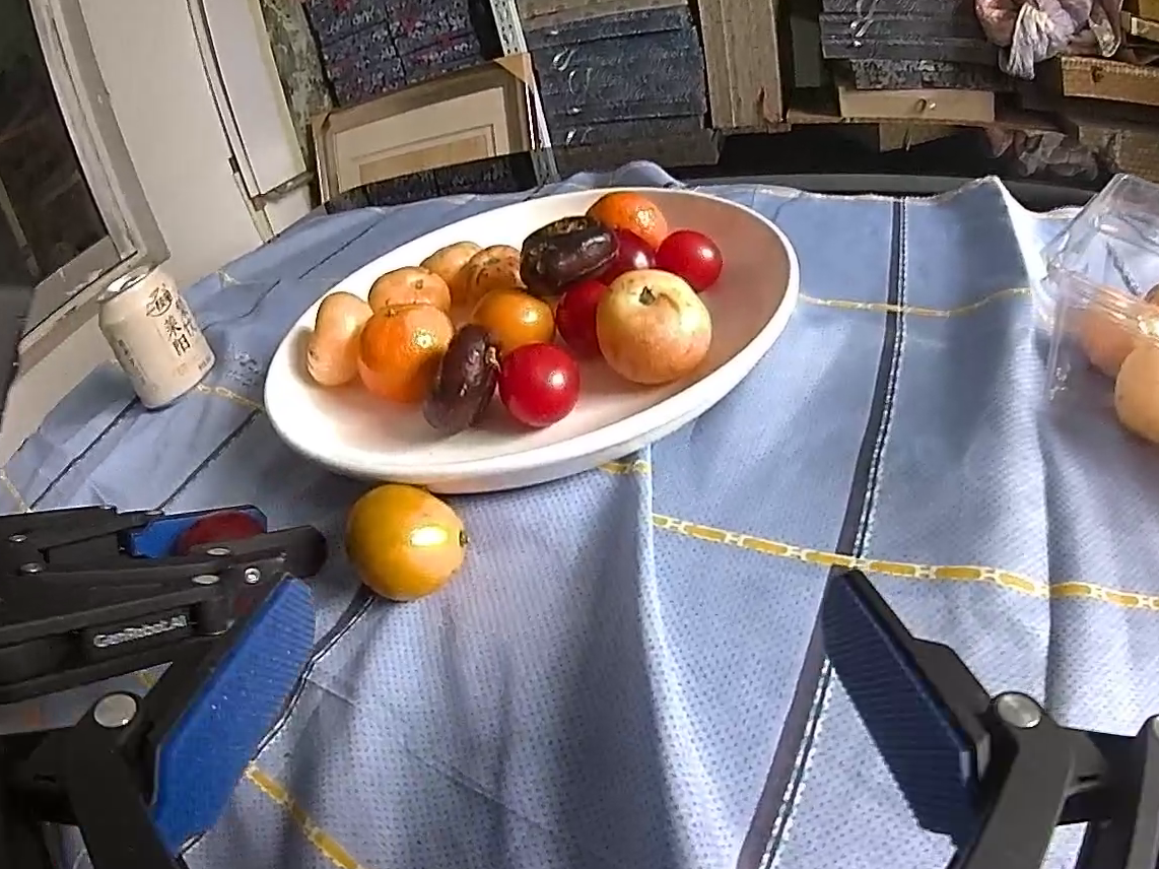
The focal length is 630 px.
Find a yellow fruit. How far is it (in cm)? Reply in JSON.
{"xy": [404, 540], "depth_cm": 18.3}
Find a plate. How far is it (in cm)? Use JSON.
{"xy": [738, 366], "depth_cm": 20.2}
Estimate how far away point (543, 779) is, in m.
0.138
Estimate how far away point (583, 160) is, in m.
1.414
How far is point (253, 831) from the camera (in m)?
0.132
